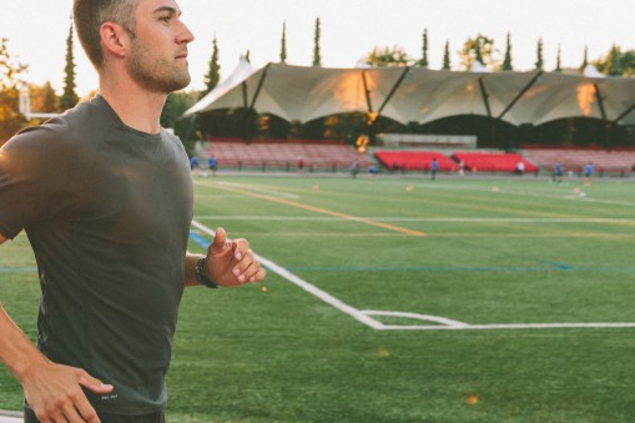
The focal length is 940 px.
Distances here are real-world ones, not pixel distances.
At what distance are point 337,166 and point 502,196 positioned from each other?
124 ft

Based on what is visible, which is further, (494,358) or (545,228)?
(545,228)

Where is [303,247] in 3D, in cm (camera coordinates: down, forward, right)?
(74, 1919, -29)

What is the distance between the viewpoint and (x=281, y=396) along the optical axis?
7.34 metres

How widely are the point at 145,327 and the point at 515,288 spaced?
11.9 m

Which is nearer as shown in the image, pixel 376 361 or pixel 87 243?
pixel 87 243

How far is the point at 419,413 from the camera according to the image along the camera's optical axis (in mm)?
6978

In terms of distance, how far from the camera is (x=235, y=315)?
432 inches

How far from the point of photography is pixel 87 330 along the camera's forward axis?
243 centimetres

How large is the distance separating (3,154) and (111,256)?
0.38 m

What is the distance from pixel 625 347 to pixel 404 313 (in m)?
2.65

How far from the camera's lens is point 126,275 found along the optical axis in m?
2.43

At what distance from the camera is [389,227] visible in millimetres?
24350

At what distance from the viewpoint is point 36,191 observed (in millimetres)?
2285

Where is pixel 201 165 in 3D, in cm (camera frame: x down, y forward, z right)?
(-372, 7557, -935)

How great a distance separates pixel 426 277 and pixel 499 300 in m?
2.34

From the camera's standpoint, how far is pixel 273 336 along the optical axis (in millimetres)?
9786

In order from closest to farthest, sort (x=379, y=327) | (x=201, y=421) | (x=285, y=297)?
1. (x=201, y=421)
2. (x=379, y=327)
3. (x=285, y=297)

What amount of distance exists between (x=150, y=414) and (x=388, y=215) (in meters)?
26.5

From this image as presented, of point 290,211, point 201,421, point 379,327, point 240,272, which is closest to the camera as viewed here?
point 240,272

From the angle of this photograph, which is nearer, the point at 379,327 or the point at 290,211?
the point at 379,327

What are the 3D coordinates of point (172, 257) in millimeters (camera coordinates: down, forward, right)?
(126, 2550, -396)

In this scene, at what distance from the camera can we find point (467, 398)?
749 centimetres
